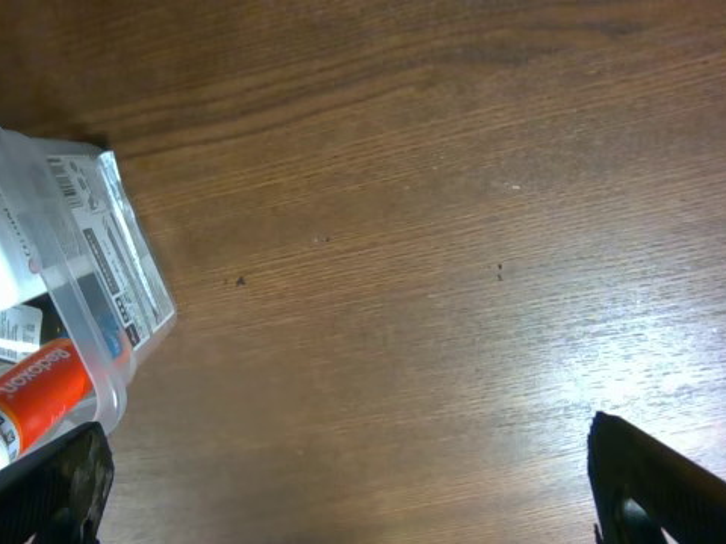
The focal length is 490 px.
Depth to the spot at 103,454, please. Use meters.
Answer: 0.091 meters
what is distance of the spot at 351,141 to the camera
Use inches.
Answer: 10.0 inches
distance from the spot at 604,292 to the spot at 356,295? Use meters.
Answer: 0.134 meters
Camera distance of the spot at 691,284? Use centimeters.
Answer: 27.2 centimeters
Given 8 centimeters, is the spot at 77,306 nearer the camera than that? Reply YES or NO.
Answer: NO
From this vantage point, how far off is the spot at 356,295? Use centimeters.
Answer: 27.4 centimeters
